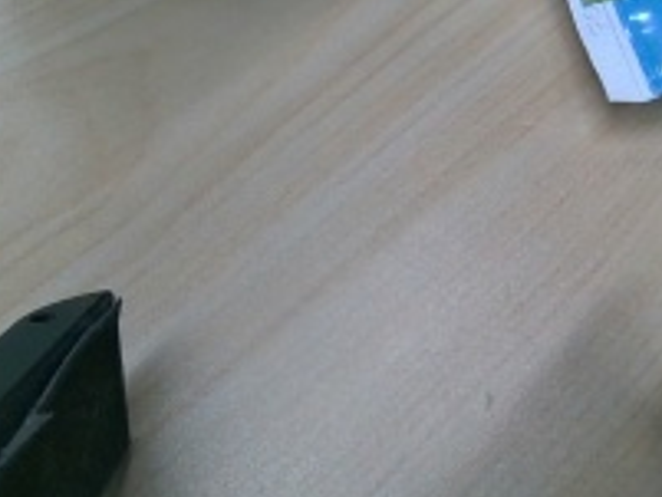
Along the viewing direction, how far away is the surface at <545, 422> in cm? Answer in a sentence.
The surface at <545, 422> has a depth from the camera of 10.4 cm.
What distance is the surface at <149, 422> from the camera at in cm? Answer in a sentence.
The surface at <149, 422> sits 10.5 cm from the camera.
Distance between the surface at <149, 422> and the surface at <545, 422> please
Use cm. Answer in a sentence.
The direct distance between the surface at <149, 422> and the surface at <545, 422> works out to 5.9 cm.
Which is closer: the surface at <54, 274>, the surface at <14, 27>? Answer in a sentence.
Of the two, the surface at <54, 274> and the surface at <14, 27>, the one nearest the camera is the surface at <54, 274>.
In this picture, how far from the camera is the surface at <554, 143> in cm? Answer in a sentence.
From the lens, the surface at <554, 143> is about 13.1 cm away.
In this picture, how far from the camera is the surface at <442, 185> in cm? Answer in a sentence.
The surface at <442, 185> is at a depth of 12.7 cm.
